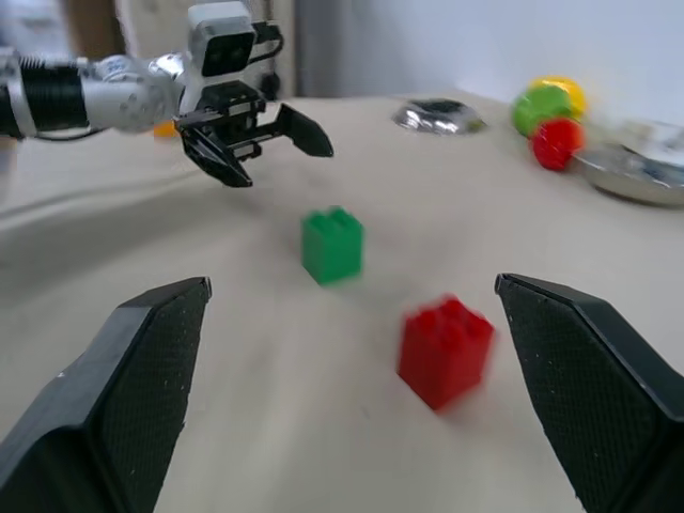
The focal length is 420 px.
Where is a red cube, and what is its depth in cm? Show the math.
Pixel: (447, 339)
Edge pixels: (409, 384), (478, 315)
Size in pixels = sqrt((478 - 409)^2 + (384 - 315)^2) = 98 px
Physical size: about 4.6 cm
Depth = focal length * physical size / size in pixels = 420 * 4.6 / 98 = 19.7 cm
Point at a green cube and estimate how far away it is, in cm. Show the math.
Pixel: (331, 234)
Edge pixels: (332, 207), (332, 282)
Size in pixels = 282 - 207 = 75 px
Physical size: about 5.1 cm
Depth = focal length * physical size / size in pixels = 420 * 5.1 / 75 = 28.6 cm
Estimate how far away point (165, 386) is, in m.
0.074
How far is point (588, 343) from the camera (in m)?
0.068
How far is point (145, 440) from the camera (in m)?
0.066
